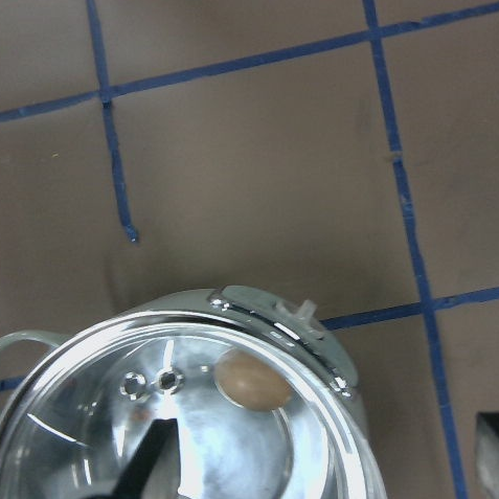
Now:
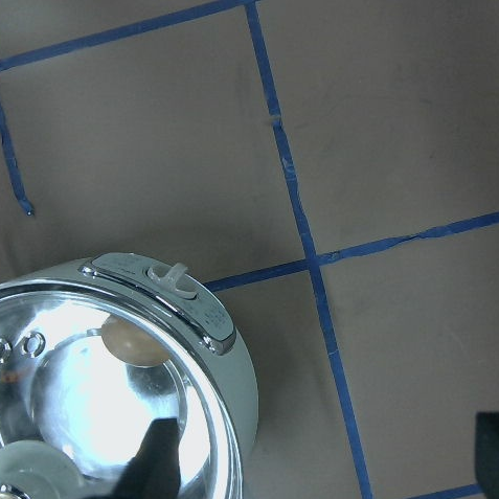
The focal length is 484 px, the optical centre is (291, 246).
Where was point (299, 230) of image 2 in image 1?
[415, 272]
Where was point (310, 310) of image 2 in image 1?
[422, 357]
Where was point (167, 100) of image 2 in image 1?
[284, 132]
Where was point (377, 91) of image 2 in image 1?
out of view
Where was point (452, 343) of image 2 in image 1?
out of view
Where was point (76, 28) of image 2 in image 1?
[197, 57]
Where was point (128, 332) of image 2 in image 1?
[246, 371]
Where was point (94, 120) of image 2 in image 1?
[208, 149]
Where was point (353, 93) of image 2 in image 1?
[477, 133]
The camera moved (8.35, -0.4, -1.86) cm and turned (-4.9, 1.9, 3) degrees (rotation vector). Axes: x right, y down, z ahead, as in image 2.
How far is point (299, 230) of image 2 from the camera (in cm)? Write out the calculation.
Same point in image 1: (415, 272)
Lens distortion: small
Corrected for the turn = (415, 272) rotated by (4.9, -1.9, -3) degrees = (398, 224)
Shift in x = 398 - 299 = 99 px
Pixels from centre = 398 - 291 = 107 px
Depth = (focal length × move right - pixels from centre × move ahead) / shift = (484 × 8.35 - 107 × (-1.86)) / 99 = (4041.4 - (-199.02)) / 99 = 4240.42 / 99 = 42.8 cm
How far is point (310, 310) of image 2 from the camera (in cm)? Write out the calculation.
Same point in image 1: (422, 357)
Lens distortion: small
Corrected for the turn = (422, 357) rotated by (4.9, -1.9, -3) degrees = (408, 307)
Shift in x = 408 - 310 = 98 px
Pixels from centre = 408 - 291 = 117 px
Depth = (focal length × move right - pixels from centre × move ahead) / shift = (484 × 8.35 - 117 × (-1.86)) / 98 = (4041.4 - (-217.62)) / 98 = 4259.02 / 98 = 43.5 cm
